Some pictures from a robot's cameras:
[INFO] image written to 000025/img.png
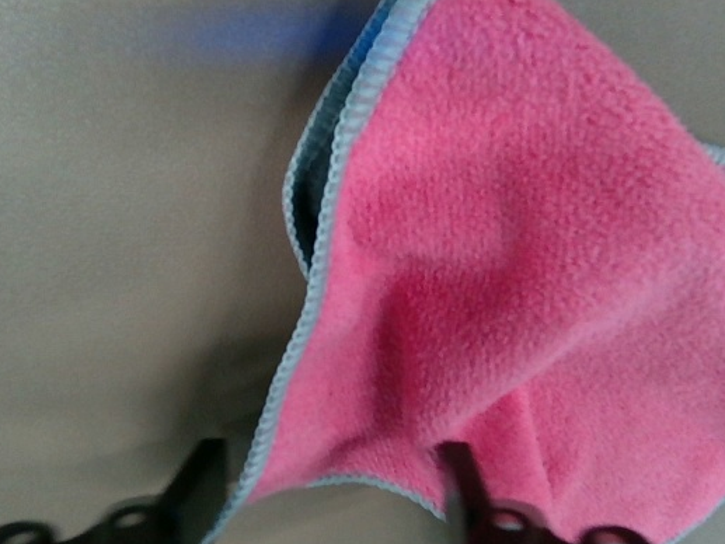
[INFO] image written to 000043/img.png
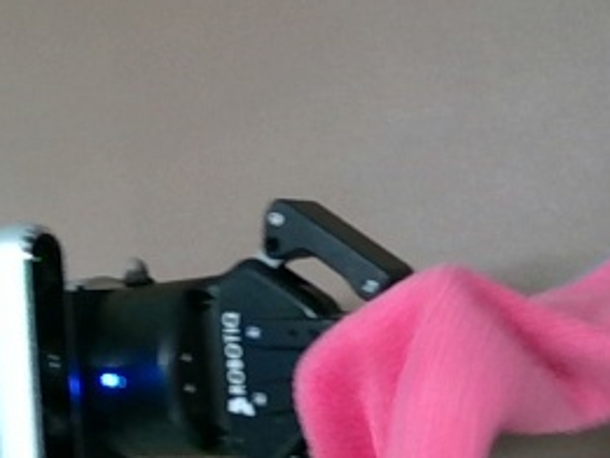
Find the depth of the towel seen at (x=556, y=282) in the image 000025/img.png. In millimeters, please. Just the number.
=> 124
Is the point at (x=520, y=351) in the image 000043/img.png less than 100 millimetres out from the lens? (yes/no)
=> No.
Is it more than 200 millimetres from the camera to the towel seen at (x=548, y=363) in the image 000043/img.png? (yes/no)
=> Yes.
